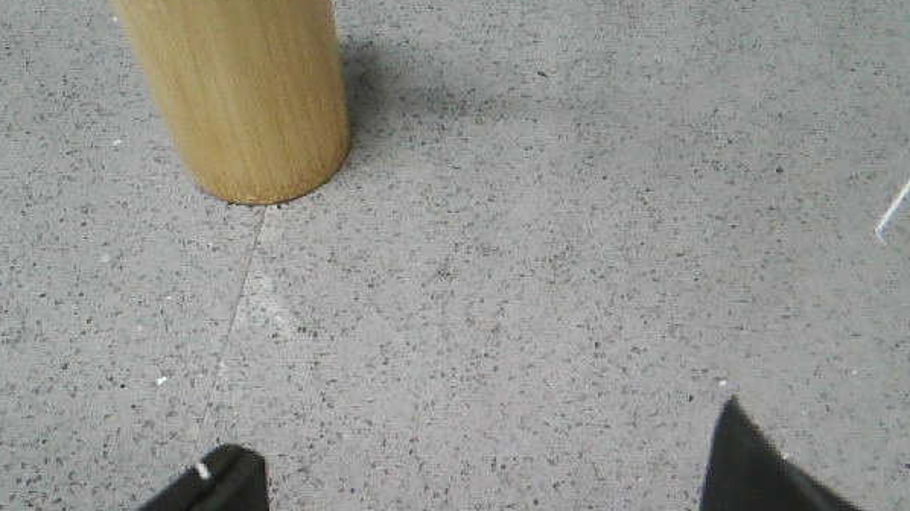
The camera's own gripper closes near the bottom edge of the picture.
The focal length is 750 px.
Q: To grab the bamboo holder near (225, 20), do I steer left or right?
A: left
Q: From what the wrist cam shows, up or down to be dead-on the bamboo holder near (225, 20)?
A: up
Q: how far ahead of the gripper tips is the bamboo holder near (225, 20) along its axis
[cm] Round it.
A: around 18 cm
